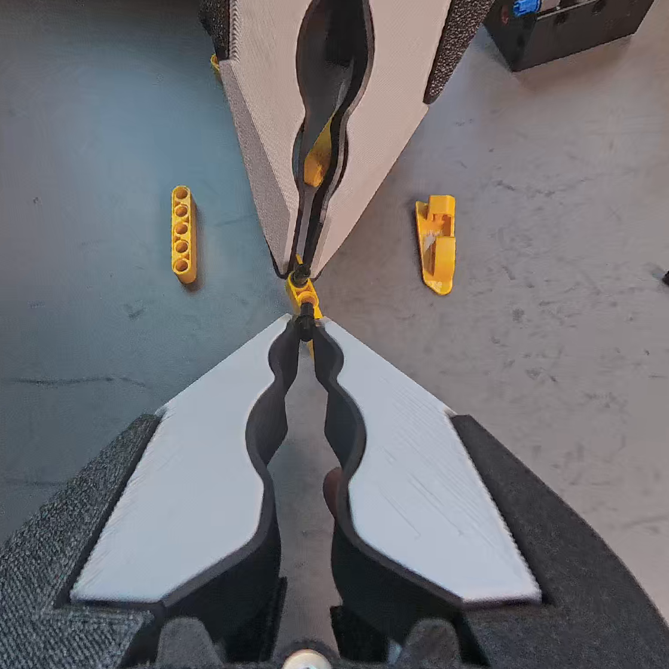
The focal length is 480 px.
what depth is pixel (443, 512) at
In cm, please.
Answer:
7.4
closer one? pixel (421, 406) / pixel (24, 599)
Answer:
pixel (24, 599)
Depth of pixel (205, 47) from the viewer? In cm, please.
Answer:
23.3
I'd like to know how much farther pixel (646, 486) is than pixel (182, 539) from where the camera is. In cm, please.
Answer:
9.1
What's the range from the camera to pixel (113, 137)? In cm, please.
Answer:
21.5
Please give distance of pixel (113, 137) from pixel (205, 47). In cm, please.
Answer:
6.2
